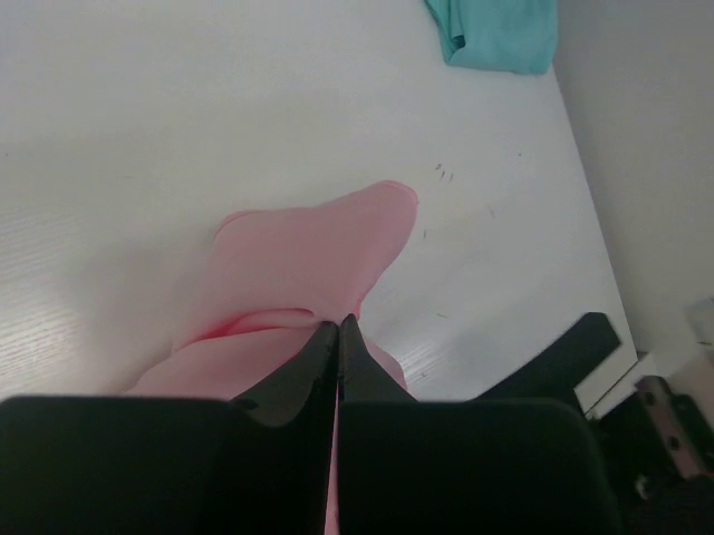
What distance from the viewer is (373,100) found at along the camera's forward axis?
48.3 cm

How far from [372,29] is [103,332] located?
0.415 m

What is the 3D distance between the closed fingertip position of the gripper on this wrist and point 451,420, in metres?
0.117

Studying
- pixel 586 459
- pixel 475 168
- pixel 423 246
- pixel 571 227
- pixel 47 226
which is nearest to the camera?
pixel 586 459

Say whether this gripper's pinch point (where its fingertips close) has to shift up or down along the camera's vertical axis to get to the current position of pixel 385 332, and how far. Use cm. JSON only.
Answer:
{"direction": "down", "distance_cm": 4.8}

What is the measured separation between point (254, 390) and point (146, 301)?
0.306m

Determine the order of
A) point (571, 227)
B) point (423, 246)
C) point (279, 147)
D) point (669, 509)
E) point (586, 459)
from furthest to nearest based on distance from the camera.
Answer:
point (571, 227) → point (423, 246) → point (279, 147) → point (669, 509) → point (586, 459)

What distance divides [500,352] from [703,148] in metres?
0.387

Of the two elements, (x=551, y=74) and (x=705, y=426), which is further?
(x=551, y=74)

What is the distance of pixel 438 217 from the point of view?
1.706 feet

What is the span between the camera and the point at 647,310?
718 mm

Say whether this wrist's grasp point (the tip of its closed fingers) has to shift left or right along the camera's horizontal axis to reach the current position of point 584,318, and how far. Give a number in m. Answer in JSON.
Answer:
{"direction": "right", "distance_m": 0.119}

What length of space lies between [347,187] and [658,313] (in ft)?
1.904

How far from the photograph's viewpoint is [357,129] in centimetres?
47.0

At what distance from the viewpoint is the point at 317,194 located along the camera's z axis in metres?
0.438

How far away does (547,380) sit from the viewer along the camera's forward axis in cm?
22.3

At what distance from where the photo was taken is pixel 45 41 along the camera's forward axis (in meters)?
0.330

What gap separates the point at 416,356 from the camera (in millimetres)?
487

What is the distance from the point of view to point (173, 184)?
36.9cm

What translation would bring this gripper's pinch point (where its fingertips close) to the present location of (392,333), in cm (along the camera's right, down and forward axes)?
(4.4, 5.0, 32.2)

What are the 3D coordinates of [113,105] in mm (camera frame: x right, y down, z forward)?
(-197, -134, 350)

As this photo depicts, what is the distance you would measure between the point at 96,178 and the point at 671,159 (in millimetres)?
708

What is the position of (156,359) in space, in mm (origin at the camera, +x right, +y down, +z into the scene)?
(-161, 71, 351)

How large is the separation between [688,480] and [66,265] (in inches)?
15.38

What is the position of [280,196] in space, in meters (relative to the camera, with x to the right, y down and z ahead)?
(-0.073, -0.071, 0.417)

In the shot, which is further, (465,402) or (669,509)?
(669,509)

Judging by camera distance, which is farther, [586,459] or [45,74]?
[45,74]
